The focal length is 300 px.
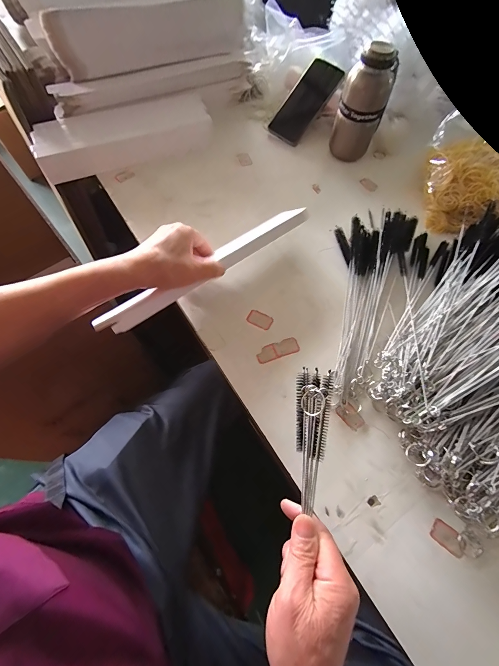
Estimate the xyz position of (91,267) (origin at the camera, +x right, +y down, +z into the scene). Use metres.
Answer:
(-0.173, -0.072, 0.324)

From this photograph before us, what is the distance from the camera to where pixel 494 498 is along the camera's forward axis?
308 mm

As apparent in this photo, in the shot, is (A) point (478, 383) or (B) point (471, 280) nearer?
(A) point (478, 383)

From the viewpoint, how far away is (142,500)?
40.7 cm

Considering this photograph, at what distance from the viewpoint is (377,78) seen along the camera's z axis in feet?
1.55

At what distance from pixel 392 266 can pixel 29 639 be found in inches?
20.81

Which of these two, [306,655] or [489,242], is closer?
[306,655]

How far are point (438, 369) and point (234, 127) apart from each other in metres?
0.60

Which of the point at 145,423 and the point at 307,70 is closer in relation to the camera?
the point at 145,423

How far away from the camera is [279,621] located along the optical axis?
0.23 m

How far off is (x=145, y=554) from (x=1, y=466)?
89.8 centimetres

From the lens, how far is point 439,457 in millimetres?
323

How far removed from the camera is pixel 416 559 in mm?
315

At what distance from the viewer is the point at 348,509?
0.33m

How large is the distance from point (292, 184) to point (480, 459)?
1.671 feet

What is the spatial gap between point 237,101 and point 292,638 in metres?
0.84

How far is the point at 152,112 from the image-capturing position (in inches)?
21.75

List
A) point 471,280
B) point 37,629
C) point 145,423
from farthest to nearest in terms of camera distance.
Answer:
point 145,423
point 471,280
point 37,629

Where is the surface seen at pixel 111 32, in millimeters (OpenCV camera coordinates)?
(-231, -504, 495)

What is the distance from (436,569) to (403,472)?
0.10 m

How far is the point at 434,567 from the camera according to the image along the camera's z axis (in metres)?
0.31

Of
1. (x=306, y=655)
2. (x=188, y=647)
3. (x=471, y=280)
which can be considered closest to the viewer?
(x=306, y=655)

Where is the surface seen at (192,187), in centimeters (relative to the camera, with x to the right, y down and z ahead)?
(-10.4, -26.4, 53.6)
